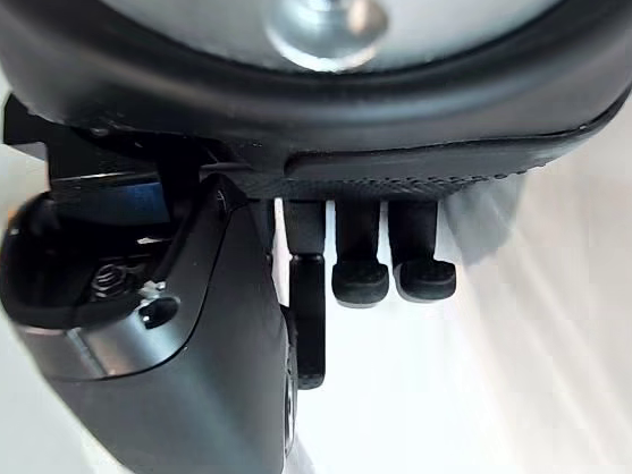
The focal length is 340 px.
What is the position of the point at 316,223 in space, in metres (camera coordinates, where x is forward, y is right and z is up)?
(0.140, 0.000, 0.005)

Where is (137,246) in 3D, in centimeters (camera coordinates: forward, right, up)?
(6.1, -3.2, -0.2)

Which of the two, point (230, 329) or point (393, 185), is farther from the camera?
point (393, 185)

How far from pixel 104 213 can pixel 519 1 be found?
0.071 meters

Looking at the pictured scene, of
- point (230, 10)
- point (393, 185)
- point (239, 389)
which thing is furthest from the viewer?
point (393, 185)

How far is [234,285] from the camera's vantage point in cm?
6.4

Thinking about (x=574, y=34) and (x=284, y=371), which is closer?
(x=574, y=34)

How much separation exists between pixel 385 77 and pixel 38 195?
6.5 cm

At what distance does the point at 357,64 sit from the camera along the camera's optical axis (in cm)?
4.9

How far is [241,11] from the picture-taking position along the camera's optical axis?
0.044 m

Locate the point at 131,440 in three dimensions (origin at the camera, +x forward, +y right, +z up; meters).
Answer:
(0.058, -0.032, -0.035)

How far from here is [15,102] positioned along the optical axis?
0.064m

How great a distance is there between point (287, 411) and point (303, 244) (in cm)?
6.9

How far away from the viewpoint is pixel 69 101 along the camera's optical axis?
51 millimetres

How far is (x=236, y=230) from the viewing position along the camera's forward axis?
6.7cm

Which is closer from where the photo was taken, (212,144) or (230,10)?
(230,10)

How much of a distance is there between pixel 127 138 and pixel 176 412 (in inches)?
1.90

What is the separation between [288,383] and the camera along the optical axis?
0.092 metres

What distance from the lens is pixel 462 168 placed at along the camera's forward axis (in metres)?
0.074

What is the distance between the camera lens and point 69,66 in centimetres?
4.6

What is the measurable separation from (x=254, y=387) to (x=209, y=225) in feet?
0.112

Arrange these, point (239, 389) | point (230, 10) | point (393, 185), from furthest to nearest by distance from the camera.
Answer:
point (393, 185) > point (239, 389) > point (230, 10)
